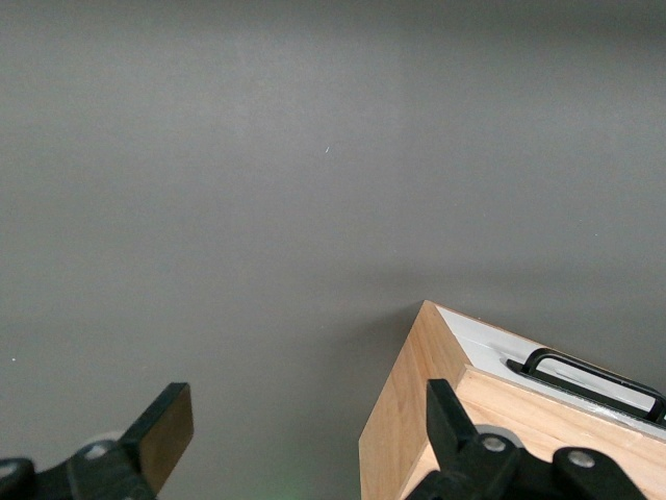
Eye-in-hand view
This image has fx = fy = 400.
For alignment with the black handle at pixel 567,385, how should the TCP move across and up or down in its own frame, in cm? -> 26.4cm right, then 10.6cm down
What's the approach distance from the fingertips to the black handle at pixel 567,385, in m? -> 0.267m
